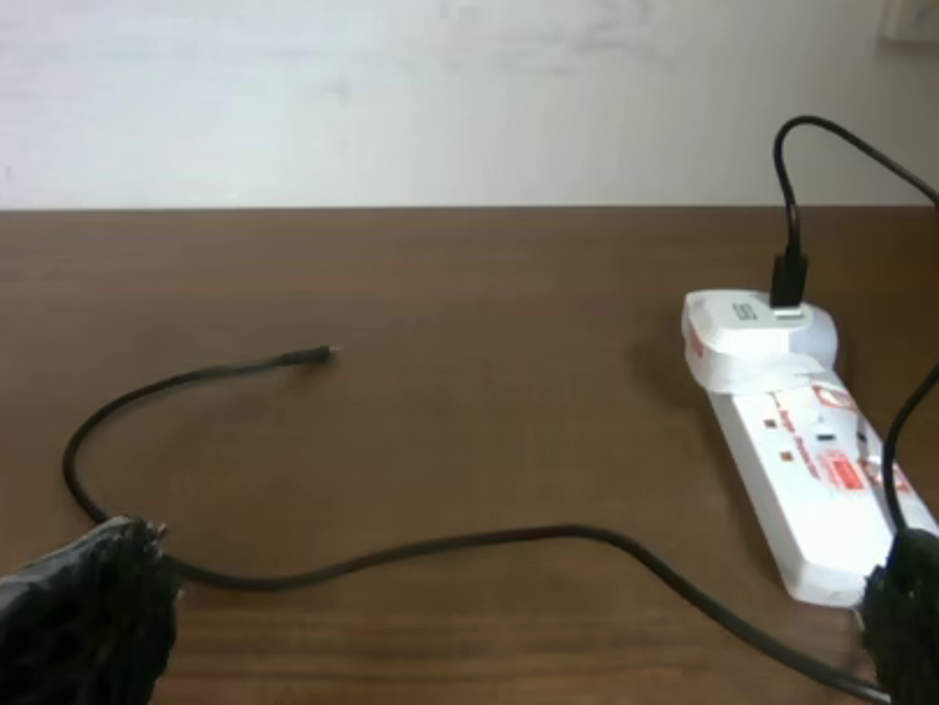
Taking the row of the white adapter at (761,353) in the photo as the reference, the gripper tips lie below it.
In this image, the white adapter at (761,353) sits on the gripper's right.
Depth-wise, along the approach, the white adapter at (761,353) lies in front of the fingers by 24.3 centimeters.
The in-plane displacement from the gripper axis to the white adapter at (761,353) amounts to 11.1 centimeters to the right and 10.8 centimeters down.
